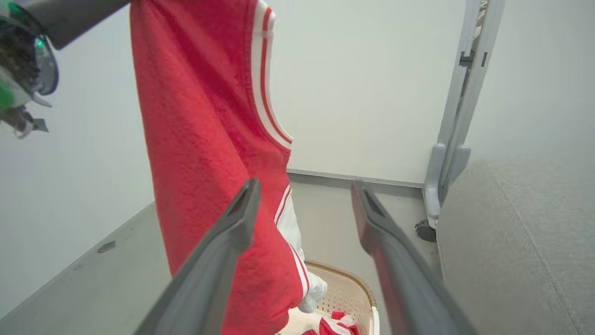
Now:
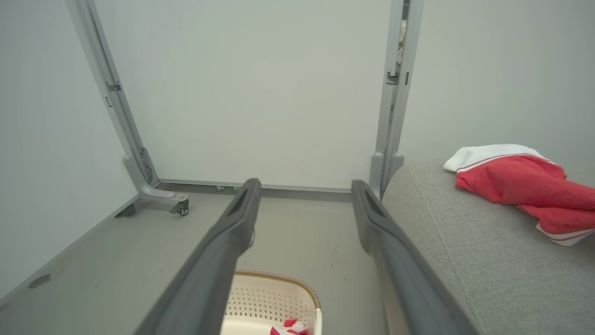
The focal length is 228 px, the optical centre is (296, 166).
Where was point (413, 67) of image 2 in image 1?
[494, 46]
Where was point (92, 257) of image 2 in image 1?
[151, 230]
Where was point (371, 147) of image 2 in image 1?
[433, 137]
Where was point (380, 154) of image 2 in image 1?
[442, 146]
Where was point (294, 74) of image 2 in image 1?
[351, 55]
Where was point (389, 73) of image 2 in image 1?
[463, 53]
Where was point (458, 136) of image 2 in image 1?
[540, 129]
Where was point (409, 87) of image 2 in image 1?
[486, 69]
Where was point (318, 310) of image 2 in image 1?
[373, 308]
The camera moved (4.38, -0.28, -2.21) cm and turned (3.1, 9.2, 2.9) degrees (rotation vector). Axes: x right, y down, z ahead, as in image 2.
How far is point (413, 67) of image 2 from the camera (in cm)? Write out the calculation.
Match in image 1: (494, 46)
Lens distortion: too large to triangulate
Depth ≈ 66.4 cm
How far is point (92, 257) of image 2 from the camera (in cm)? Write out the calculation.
Match in image 1: (151, 230)
Lens distortion: too large to triangulate
Depth ≈ 75.0 cm
